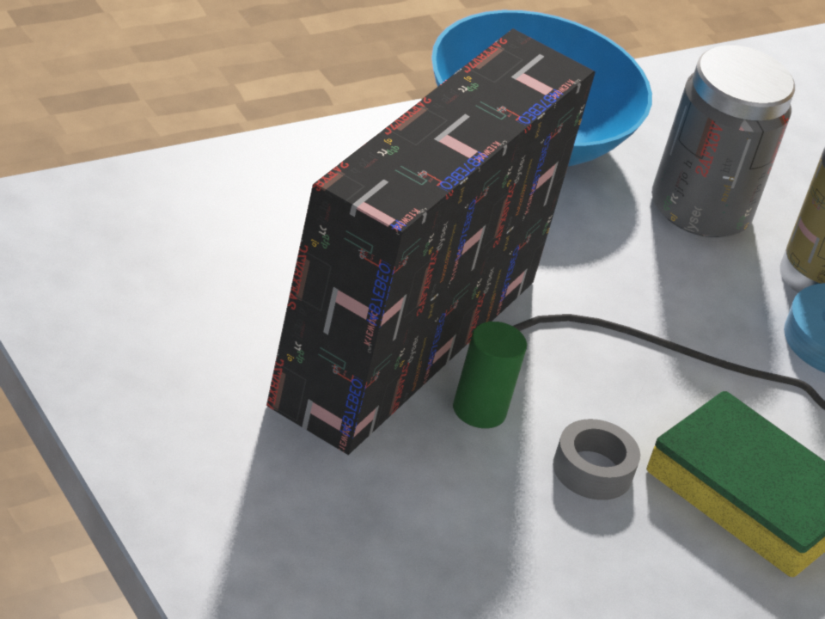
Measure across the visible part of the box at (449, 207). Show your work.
Real span ≈ 26.5 cm
Edge pixels: (272, 373), (595, 72)
Apparent span = √((595 - 272)² + (373 - 72)²) = 442 px
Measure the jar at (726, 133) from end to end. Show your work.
Real span ≈ 12.8 cm
Edge pixels: (693, 233), (754, 50)
Apparent span = √((754 - 693)² + (233 - 50)²) = 193 px
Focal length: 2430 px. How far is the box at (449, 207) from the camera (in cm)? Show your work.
Depth = focal length × real span / apparent span = 2430 × 26.5 / 442 = 145.7 cm
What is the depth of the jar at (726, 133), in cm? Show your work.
Depth = focal length × real span / apparent span = 2430 × 12.8 / 193 = 161.2 cm
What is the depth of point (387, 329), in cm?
136.1
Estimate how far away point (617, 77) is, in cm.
169.9
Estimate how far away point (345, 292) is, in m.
1.349
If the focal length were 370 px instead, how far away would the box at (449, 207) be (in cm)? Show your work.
Depth = focal length × real span / apparent span = 370 × 26.5 / 442 = 22.2 cm
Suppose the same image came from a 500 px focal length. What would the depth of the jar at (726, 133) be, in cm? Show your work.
Depth = focal length × real span / apparent span = 500 × 12.8 / 193 = 33.2 cm
